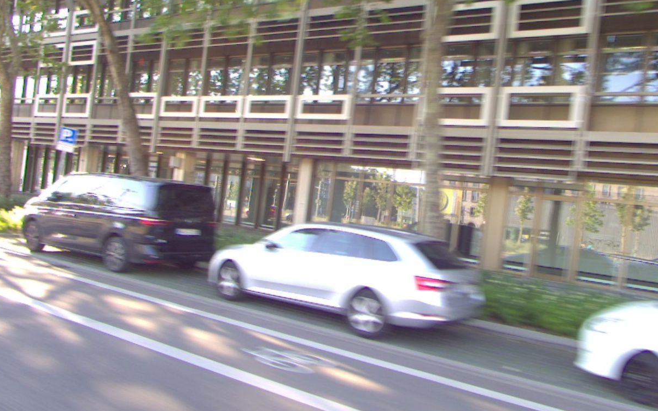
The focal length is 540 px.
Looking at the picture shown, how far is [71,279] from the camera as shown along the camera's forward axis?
10.0m

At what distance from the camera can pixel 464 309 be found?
7.15m

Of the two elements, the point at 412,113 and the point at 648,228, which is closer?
the point at 412,113

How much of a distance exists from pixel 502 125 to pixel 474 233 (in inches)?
412

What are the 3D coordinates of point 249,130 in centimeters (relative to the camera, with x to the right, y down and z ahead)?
(-299, -272, 2101)

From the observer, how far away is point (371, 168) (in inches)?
781

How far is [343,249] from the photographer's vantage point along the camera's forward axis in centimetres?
790

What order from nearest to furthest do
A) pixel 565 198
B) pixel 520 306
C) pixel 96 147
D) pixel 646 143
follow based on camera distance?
1. pixel 520 306
2. pixel 646 143
3. pixel 565 198
4. pixel 96 147

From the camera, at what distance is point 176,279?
11.1 metres

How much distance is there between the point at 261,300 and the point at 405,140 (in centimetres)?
916

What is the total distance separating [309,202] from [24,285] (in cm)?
1249

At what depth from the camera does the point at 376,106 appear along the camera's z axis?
19.1m

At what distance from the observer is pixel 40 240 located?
41.3 ft

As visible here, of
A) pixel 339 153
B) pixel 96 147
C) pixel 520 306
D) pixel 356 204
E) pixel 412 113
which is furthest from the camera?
pixel 96 147

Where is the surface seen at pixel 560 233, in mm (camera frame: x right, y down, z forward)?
(10080, 1163, 22673)

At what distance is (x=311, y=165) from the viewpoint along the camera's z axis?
2049 cm

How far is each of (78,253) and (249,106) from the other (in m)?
10.6

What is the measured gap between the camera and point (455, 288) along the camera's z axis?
7.14 m

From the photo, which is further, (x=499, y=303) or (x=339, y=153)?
(x=339, y=153)

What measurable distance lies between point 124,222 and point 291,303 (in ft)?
14.3

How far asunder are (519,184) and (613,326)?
11426mm

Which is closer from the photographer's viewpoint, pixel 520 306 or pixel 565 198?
pixel 520 306

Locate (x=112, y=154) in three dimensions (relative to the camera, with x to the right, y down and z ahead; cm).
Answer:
(-1265, -286, 3300)
